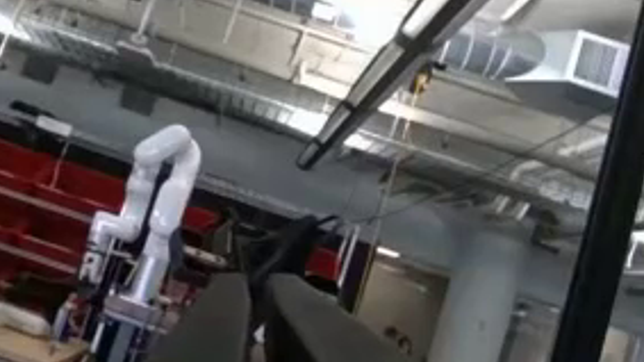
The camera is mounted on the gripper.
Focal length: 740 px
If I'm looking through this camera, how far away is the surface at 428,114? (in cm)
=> ~491.1 cm
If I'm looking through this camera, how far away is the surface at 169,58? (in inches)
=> ~185.3 in
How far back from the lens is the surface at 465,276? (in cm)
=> ~504.2 cm
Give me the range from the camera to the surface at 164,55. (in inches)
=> ~184.5 in
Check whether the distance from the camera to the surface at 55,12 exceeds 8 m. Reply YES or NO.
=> NO
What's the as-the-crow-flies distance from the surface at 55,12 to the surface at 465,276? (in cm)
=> ~318.7 cm
